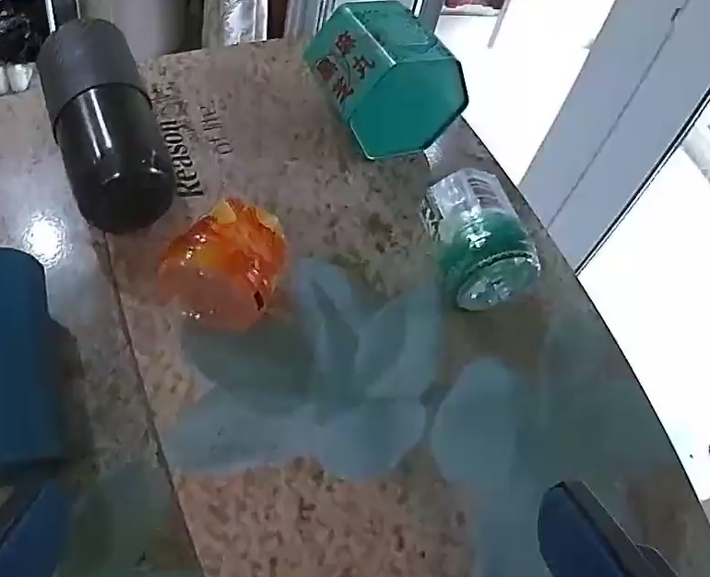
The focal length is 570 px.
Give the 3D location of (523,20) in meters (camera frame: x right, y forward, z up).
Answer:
(0.643, 1.899, 1.006)

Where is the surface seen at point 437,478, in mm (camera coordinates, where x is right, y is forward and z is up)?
(49, 315, -110)

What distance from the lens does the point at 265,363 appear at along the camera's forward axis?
33.3 cm

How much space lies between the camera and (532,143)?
1.714m

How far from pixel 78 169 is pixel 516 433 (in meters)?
0.323

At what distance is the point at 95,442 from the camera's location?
285 millimetres

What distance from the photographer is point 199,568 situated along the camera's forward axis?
0.261m

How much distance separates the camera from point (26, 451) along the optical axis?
0.739 ft

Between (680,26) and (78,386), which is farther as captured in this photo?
(680,26)

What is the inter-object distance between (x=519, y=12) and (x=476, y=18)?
0.166 m

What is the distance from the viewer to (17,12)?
1.320 m

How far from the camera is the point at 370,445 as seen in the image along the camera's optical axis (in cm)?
31.8

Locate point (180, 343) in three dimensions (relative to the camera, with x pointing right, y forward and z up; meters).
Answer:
(-0.105, 0.329, -0.033)

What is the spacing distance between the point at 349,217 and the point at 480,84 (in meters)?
1.631

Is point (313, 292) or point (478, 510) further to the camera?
point (313, 292)

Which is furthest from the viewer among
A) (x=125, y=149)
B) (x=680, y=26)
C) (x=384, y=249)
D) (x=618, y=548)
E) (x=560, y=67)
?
(x=560, y=67)

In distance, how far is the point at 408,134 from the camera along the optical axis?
43.7 centimetres

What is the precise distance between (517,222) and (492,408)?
0.393 feet

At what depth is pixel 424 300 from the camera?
15.03 inches

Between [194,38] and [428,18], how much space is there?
911 mm

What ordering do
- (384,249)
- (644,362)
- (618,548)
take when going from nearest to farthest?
(618,548) → (384,249) → (644,362)

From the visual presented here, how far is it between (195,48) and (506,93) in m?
1.057

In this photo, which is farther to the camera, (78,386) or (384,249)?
(384,249)
